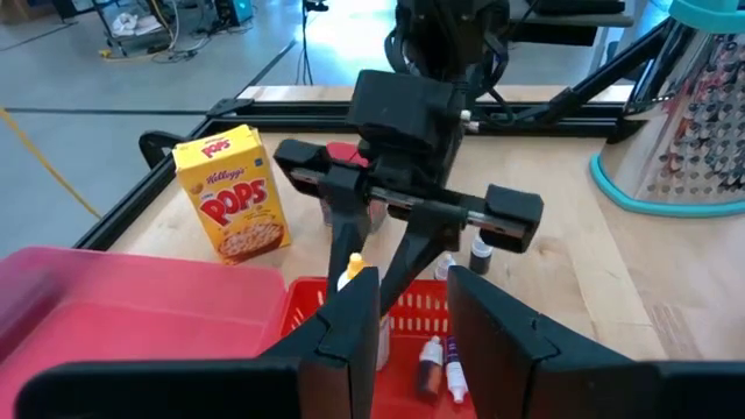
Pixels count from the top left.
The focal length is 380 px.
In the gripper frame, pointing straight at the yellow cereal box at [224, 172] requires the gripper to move down.
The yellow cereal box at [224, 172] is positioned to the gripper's left.
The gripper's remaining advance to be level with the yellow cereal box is 212 millimeters.
